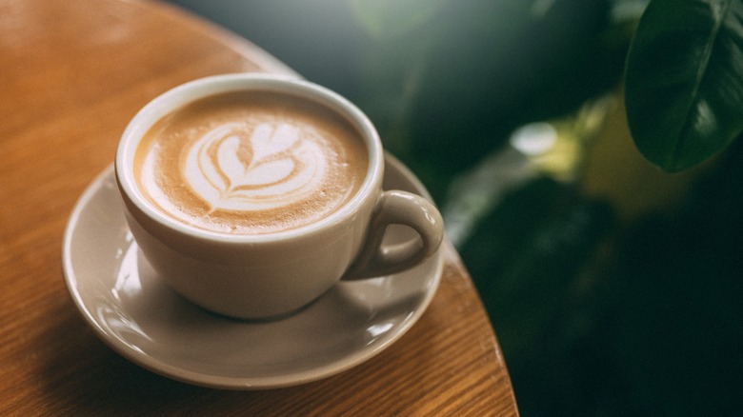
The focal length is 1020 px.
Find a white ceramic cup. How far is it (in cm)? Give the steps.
Pixel: (278, 253)
Opposite edges: (124, 205), (441, 239)
Apparent span = √((441 - 124)² + (239 - 205)²) = 319 px
Real span ≈ 11.3 cm
Distance = focal length × real span / apparent span = 1020 × 11.3 / 319 = 36.1 cm
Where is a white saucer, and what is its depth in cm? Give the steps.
Pixel: (225, 339)
Opposite edges: (68, 287), (408, 327)
Apparent span = √((408 - 68)² + (327 - 287)²) = 342 px
Real span ≈ 12.4 cm
Distance = focal length × real span / apparent span = 1020 × 12.4 / 342 = 37.0 cm
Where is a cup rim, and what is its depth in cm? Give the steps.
Pixel: (236, 86)
Opposite edges: (116, 148), (381, 150)
Apparent span = √((381 - 116)² + (150 - 148)²) = 265 px
Real span ≈ 10.2 cm
Distance = focal length × real span / apparent span = 1020 × 10.2 / 265 = 39.3 cm
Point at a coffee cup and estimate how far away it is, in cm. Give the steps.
Pixel: (263, 193)
Opposite edges: (117, 159), (440, 239)
Apparent span = √((440 - 117)² + (239 - 159)²) = 333 px
Real span ≈ 12.2 cm
Distance = focal length × real span / apparent span = 1020 × 12.2 / 333 = 37.4 cm
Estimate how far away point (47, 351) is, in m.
0.369
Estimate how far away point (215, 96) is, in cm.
41.0
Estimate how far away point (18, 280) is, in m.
0.394
